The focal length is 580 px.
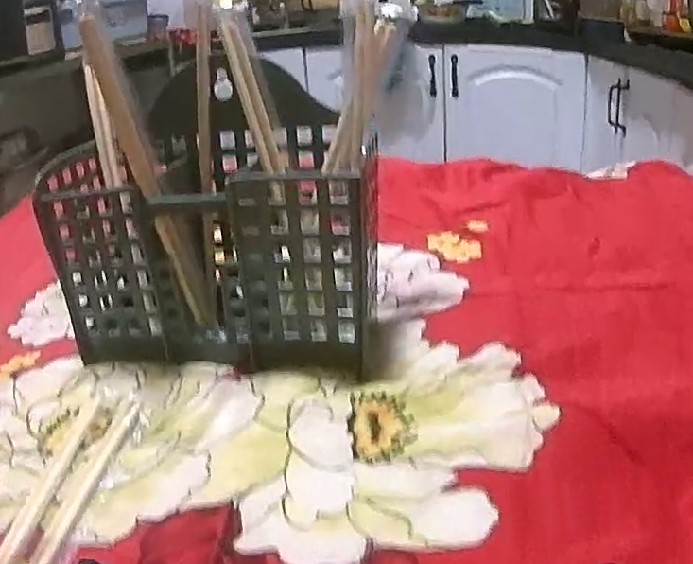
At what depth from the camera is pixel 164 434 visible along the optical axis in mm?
254

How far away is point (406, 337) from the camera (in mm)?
314

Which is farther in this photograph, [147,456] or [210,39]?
[210,39]

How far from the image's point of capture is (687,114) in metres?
0.713

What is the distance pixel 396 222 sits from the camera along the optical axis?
47.2cm

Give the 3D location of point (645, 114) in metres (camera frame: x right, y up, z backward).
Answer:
(0.544, 0.339, -0.954)

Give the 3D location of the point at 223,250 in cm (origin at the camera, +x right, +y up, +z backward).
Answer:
(-6.2, 1.7, -29.1)

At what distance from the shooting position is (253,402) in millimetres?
272

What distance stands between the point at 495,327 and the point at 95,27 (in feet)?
0.845

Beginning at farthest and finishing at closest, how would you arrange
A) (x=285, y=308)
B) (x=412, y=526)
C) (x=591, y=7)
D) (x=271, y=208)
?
(x=591, y=7) → (x=285, y=308) → (x=271, y=208) → (x=412, y=526)

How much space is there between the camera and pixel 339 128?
30.5 cm

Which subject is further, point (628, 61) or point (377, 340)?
point (628, 61)

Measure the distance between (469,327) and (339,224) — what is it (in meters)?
0.100

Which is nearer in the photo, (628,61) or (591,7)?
(628,61)

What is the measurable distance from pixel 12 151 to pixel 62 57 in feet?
1.014

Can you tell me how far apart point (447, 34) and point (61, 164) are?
4.915 feet

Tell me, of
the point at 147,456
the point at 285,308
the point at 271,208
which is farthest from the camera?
the point at 285,308

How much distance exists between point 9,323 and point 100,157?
0.153 m

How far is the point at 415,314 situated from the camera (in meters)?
0.337

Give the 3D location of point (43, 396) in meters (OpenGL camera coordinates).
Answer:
(-0.170, -0.057, -0.290)

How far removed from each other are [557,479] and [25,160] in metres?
1.320

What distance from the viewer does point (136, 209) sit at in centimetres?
27.3

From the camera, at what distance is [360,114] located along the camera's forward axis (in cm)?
29.9
